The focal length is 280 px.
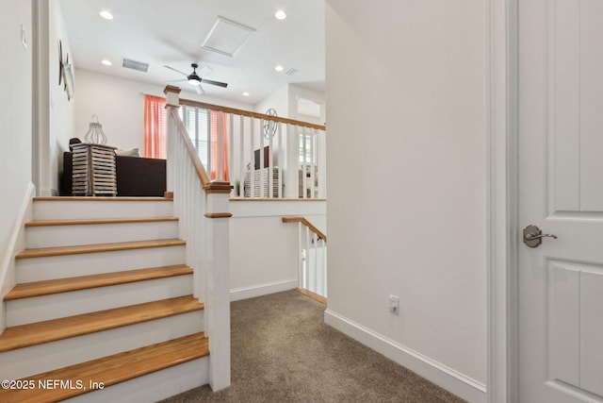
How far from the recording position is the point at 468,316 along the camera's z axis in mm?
1396

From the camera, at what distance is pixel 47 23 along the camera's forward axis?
261 centimetres

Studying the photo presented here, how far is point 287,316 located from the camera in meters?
2.45

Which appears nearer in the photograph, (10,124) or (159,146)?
(10,124)

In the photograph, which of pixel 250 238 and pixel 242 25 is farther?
pixel 242 25

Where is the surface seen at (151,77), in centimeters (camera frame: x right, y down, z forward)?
(-310, -255, 573)

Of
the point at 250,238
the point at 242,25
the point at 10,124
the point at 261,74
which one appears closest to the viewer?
the point at 10,124

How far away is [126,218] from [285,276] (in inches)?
68.2

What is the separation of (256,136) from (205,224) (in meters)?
5.73

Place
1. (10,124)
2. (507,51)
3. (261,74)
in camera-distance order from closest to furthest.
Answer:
1. (507,51)
2. (10,124)
3. (261,74)

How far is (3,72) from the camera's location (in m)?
1.47

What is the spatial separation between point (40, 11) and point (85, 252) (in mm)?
2277

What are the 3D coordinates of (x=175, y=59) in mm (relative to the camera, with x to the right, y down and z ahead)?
(-2251, -2529, 4969)

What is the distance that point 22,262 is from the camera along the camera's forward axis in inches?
62.2

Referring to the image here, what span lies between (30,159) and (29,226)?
710mm

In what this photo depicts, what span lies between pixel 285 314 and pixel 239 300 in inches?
24.5

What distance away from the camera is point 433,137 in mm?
1530

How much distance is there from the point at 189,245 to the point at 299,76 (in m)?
4.87

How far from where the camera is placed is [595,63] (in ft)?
3.45

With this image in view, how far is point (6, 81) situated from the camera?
59.7 inches

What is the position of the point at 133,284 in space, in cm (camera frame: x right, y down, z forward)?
(-103, 51, 170)

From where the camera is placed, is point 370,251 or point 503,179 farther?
point 370,251

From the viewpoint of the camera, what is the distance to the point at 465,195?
4.62 feet
